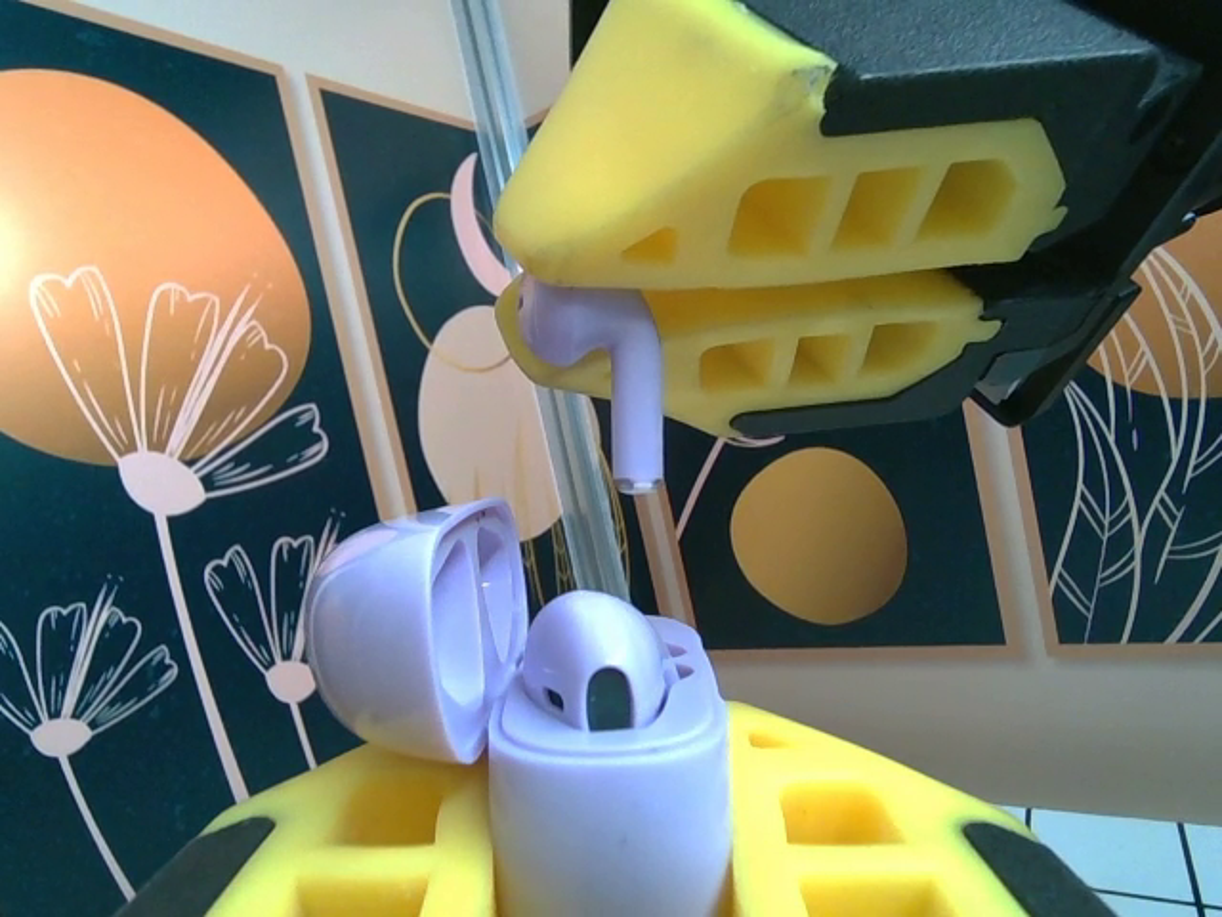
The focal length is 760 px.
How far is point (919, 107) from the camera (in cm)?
7.5
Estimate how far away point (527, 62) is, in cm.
82.6
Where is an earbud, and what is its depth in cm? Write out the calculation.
Location: (596, 658)
Edge pixels: (526, 652), (664, 671)
Size in pixels = √((664 − 526)² + (671 − 652)²) = 139 px
Real size ≈ 1.2 cm
Depth = focal length × real size ÷ size in pixels = 760 × 1.2 ÷ 139 = 6.6 cm
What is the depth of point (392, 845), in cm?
6.8
